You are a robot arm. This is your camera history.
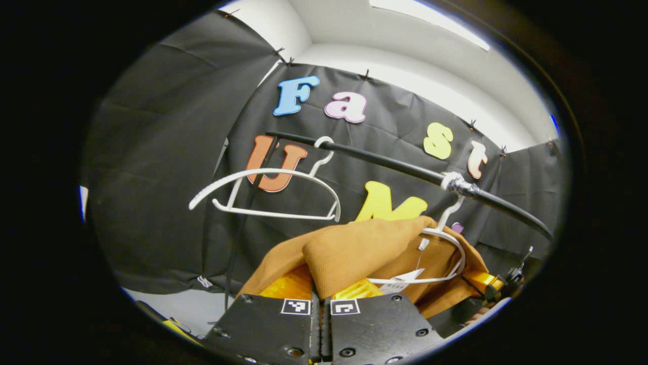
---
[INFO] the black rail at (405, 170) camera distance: 20.3 centimetres
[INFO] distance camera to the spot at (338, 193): 72.3 centimetres
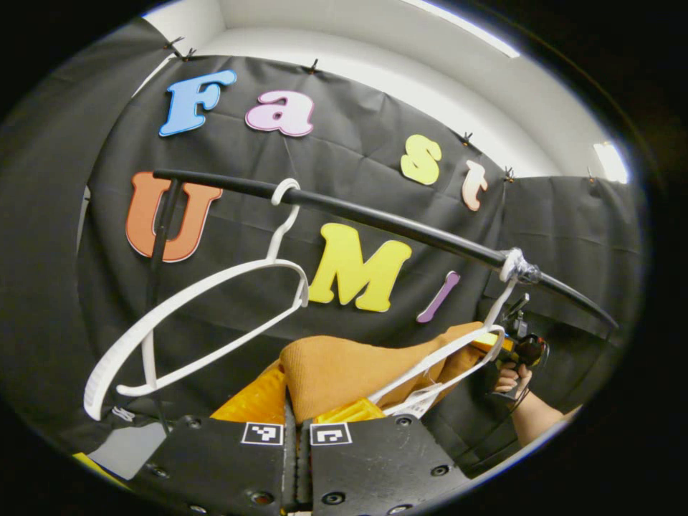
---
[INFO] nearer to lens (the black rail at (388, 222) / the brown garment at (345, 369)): The brown garment
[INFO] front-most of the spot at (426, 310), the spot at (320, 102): The spot at (320, 102)
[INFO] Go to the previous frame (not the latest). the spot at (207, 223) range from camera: 82.6 centimetres
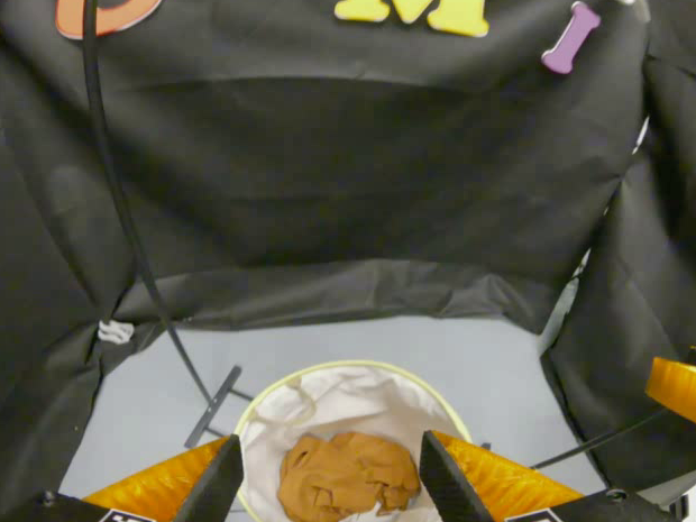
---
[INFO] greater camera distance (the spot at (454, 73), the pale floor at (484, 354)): The pale floor at (484, 354)
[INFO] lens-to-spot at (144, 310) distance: 110.5 centimetres
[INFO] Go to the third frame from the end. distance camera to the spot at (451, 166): 66.1 centimetres
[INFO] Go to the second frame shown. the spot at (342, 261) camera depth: 69.2 centimetres
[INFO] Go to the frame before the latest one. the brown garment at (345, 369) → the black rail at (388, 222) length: 13.4 centimetres
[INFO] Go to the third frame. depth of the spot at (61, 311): 85.2 centimetres
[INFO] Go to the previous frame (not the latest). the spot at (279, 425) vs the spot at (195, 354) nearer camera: The spot at (279, 425)
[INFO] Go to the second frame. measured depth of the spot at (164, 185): 46.7 centimetres
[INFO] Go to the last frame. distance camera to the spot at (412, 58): 60.3 centimetres
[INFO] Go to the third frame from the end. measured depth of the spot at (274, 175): 76.1 centimetres
